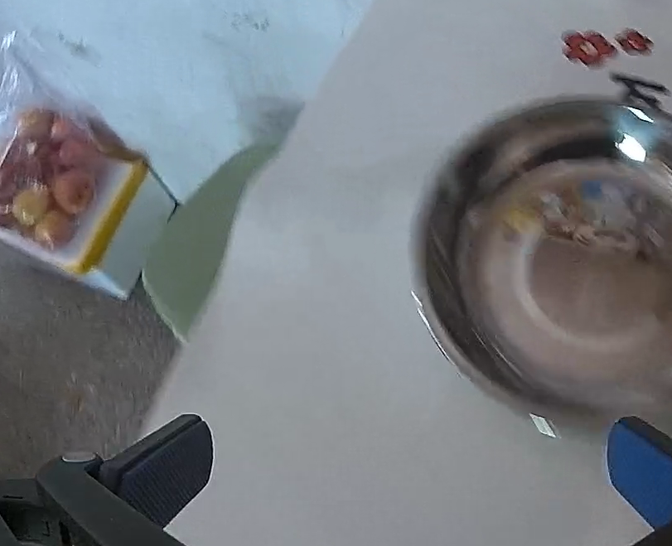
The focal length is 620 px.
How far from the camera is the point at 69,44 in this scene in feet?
2.694

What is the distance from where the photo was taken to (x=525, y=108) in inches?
11.40

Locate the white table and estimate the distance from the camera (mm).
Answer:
(337, 283), 306 mm

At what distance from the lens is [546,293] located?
0.276 m

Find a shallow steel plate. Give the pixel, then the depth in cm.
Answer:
(593, 258), 27.7 cm

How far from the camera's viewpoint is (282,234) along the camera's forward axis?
32.5 cm

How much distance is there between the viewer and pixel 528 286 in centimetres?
28.0

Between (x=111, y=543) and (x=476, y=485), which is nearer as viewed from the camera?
(x=111, y=543)

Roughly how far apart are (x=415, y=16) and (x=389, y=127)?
9.8 cm

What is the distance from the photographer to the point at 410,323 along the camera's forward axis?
0.287 m

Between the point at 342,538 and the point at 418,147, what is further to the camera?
the point at 418,147

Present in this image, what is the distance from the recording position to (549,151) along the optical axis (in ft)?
0.952

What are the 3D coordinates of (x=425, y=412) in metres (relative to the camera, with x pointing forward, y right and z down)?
(0.266, 0.039, 0.061)

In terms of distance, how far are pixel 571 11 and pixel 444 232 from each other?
0.642 ft

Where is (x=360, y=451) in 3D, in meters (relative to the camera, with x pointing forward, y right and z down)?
(0.266, 0.010, 0.078)

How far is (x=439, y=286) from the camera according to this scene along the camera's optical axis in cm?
26.8

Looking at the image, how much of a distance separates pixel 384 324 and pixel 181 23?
0.560m

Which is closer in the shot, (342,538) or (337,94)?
(342,538)
